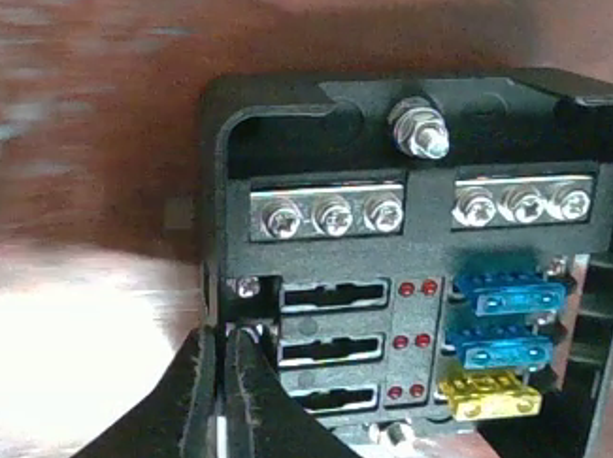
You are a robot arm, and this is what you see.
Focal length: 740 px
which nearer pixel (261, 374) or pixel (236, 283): Pixel (261, 374)
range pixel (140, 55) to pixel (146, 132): 1.6 cm
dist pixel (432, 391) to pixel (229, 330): 4.7 cm
